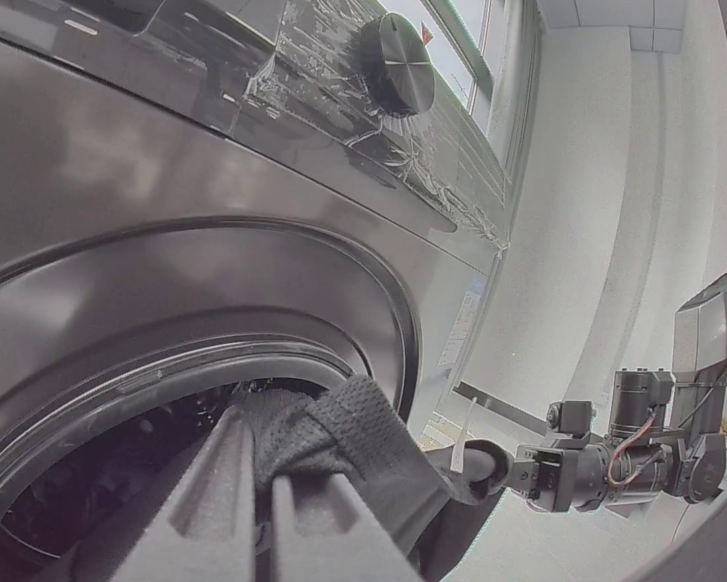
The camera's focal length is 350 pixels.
**Looking at this photo, what's the depth of the spot at x=512, y=20 in centimetres? Just the number.**
174.0

**distance from the spot at x=139, y=339 to the spot at x=129, y=47 in centimetres? Just the number.**
11.9

**Tell me the distance between the camera and the spot at x=344, y=261. (in centimetres) Just the number.**
21.2

**Can you tell how far the spot at x=129, y=47 is from the camera in centimetres? Just the number.**
7.7

**From the camera, how far is the spot at x=562, y=83 in centimetres? Just the number.**
213.1

